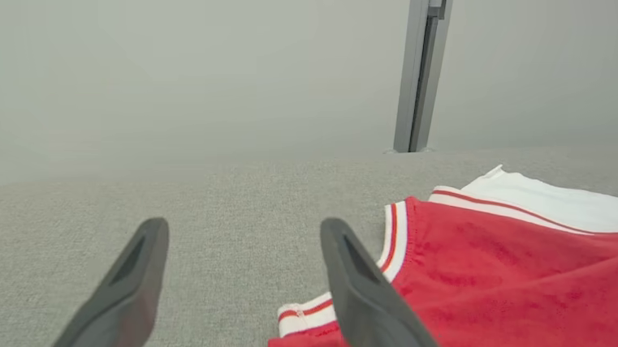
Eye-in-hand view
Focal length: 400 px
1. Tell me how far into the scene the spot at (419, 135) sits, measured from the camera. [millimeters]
814 mm
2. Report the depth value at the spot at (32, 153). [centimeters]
75.3 cm
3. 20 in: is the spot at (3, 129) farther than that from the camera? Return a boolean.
true
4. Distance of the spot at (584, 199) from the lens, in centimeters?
35.5 cm
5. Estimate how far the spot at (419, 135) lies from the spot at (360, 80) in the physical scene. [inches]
6.6 in
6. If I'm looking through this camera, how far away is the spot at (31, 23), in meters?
0.645 m
